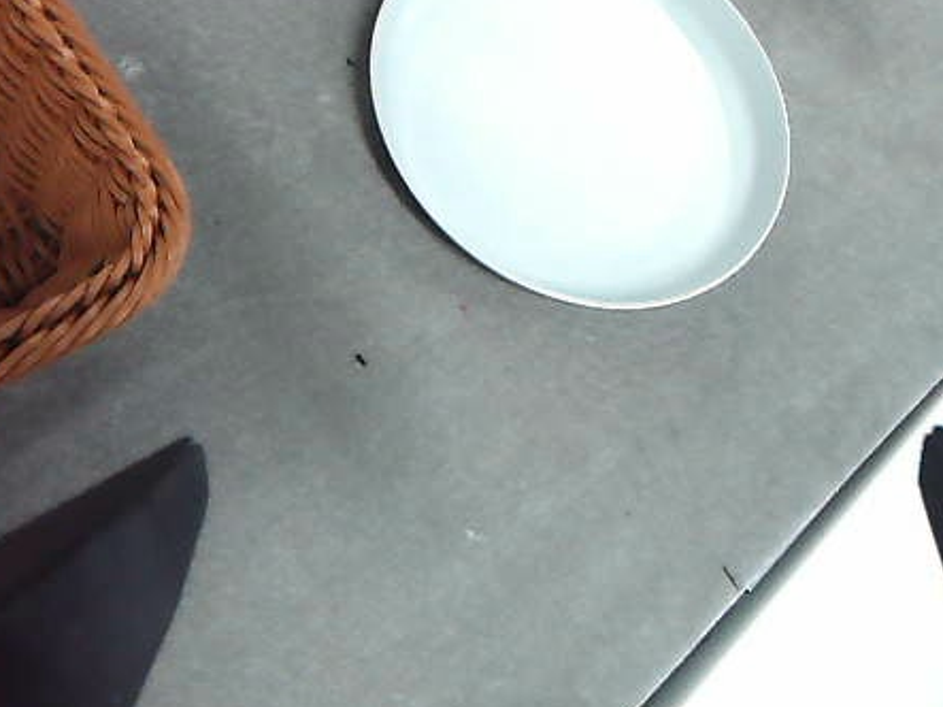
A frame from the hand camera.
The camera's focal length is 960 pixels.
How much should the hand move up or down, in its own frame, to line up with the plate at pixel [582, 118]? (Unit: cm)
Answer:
3.1 cm down
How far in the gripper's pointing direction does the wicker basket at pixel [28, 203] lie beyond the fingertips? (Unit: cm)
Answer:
19.4 cm
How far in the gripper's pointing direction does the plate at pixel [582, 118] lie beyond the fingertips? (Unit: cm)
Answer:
30.2 cm
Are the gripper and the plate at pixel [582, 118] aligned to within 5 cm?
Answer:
yes
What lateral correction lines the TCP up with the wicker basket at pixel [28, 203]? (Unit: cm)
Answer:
17.6 cm left
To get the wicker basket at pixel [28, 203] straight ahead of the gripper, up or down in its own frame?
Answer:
down
